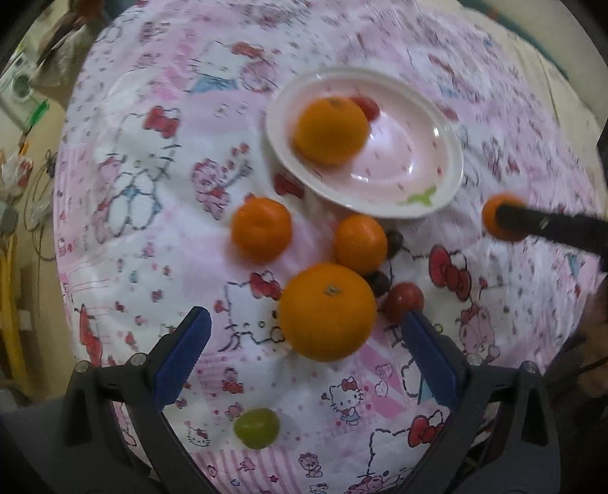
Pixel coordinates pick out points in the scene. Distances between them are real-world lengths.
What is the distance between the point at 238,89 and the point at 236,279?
0.632 feet

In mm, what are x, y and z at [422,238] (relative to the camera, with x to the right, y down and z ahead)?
(103, -5, 189)

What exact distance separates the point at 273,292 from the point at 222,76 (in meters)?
0.24

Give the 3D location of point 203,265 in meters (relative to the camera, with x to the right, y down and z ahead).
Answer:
(-0.072, 0.015, 0.153)

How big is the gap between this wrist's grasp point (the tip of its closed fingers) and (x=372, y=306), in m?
0.04

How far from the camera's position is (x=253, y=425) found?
0.374 ft

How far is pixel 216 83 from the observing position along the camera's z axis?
196mm

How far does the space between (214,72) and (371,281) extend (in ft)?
0.91

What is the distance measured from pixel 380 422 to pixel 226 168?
0.778 ft

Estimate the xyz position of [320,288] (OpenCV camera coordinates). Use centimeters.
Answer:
(0.8, 2.5, 12.9)

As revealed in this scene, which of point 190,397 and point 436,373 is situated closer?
point 436,373

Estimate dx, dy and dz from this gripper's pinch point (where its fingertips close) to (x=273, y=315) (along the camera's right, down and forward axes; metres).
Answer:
(-0.022, 0.015, 0.025)

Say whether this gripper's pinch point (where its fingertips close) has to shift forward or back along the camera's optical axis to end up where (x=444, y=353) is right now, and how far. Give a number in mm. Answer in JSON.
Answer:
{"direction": "back", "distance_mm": 63}

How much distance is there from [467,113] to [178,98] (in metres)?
0.37

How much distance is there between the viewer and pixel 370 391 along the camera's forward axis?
144 millimetres

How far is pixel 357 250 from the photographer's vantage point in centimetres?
15.3

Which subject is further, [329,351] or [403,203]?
[403,203]

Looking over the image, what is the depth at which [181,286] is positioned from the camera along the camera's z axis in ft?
0.47

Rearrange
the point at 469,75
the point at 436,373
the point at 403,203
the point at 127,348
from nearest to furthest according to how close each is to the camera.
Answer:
1. the point at 436,373
2. the point at 127,348
3. the point at 403,203
4. the point at 469,75

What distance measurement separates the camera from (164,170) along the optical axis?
0.17m

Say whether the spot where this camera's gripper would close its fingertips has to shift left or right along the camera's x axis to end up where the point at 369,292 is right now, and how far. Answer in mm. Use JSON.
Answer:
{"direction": "right", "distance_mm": 40}

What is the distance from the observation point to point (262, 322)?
152mm

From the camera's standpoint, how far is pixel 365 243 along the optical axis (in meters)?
0.15

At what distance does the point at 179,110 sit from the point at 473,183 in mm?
318

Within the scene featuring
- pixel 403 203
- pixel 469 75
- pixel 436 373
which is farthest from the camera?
pixel 469 75

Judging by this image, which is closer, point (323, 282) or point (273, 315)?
point (323, 282)

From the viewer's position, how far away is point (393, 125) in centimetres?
22.5
